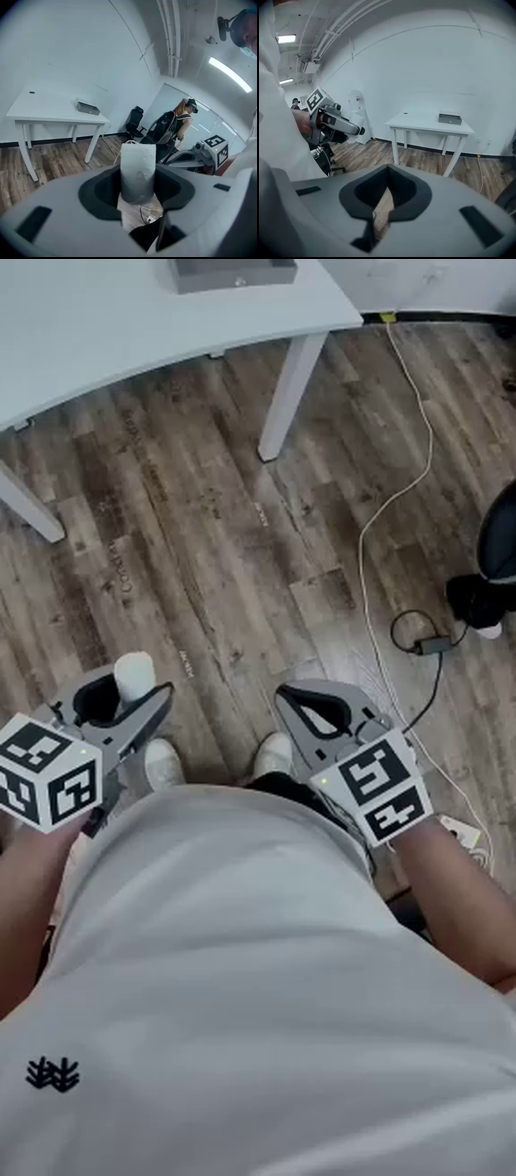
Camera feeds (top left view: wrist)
Operator: How far does the white cylinder near column 137, row 171 lie from the point of view of this shot?
Robot: The depth is 7.8 cm.
Operator: the point at column 119, row 71 further from lens than the point at column 146, row 193
Robot: yes
Operator: What distance is the point at column 93, row 157 from the camera at?
Robot: Maybe 113.2 cm.
Operator: Which is closer to the camera if you compare the point at column 163, row 80 and the point at column 77, row 126?
Robot: Should be the point at column 77, row 126.
Operator: Camera distance of the point at column 169, row 95?
Robot: Roughly 193.0 cm.
Operator: The point at column 124, row 137 is how far from the camera?
Robot: The depth is 240.6 cm.
